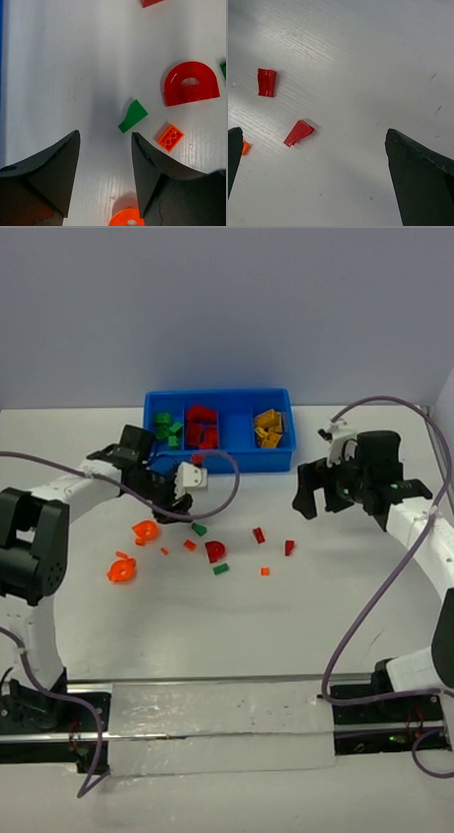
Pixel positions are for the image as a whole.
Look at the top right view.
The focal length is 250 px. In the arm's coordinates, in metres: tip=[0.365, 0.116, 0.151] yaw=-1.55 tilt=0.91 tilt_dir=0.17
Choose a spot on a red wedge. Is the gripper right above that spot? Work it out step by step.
Red wedge: pixel (298, 132)
Spot straight below the gripper: (340, 122)
Error right in the image ≈ -0.045 m
Error up in the image ≈ -0.012 m
Image right, in the arm's axes = (cos(yaw), sin(yaw)) = (cos(-1.55), sin(-1.55)) = (0.021, -1.000)
Image up, in the arm's axes = (-sin(yaw), cos(yaw)) = (1.000, 0.021)
Move = error right · image right + error up · image up = -0.045 · (0.021, -1.000) + (-0.012) · (1.000, 0.021) = (-0.013, 0.045) m
Goal = tip + move = (0.365, 0.116) + (-0.013, 0.045) = (0.352, 0.161) m
Length of the move = √((-0.013)² + 0.045²) = 0.047 m
Lined up (within 0.02 m)? 0.047 ≥ 0.02, so no
